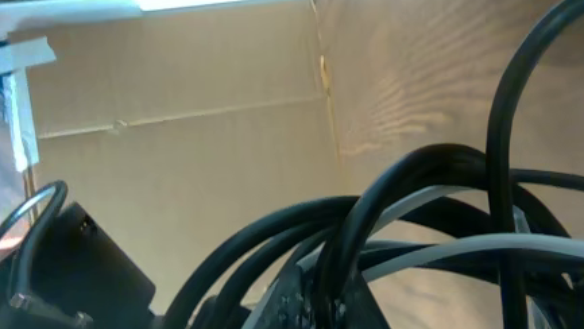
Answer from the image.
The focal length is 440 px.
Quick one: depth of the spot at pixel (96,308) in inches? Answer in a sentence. The spot at pixel (96,308) sits 7.4in from the camera.
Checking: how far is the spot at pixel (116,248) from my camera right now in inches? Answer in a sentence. Measured from the camera, the spot at pixel (116,248) is 8.4in away.
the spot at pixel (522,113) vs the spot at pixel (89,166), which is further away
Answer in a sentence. Given the spot at pixel (522,113) and the spot at pixel (89,166), the farther one from the lens is the spot at pixel (89,166).
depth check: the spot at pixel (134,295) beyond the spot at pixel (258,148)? No
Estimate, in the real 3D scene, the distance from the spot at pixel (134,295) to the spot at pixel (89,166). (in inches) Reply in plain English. Straight-line distance, the spot at pixel (134,295) to the spot at pixel (89,166): 26.8in.
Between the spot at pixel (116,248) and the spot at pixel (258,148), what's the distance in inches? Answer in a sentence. The 3D distance between the spot at pixel (116,248) and the spot at pixel (258,148) comes to 25.3in.
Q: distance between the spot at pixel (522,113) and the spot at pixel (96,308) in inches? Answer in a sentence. The spot at pixel (522,113) and the spot at pixel (96,308) sit about 10.5in from each other.
